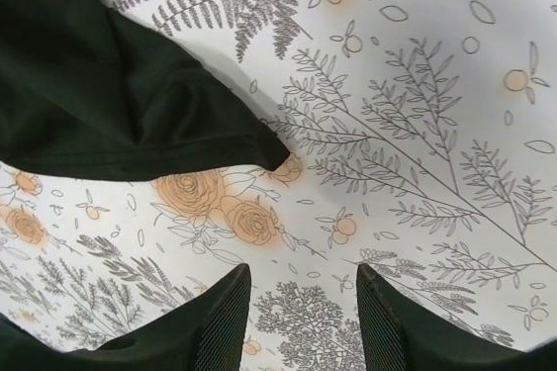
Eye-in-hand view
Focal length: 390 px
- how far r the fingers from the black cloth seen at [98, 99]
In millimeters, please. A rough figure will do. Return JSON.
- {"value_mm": 111}
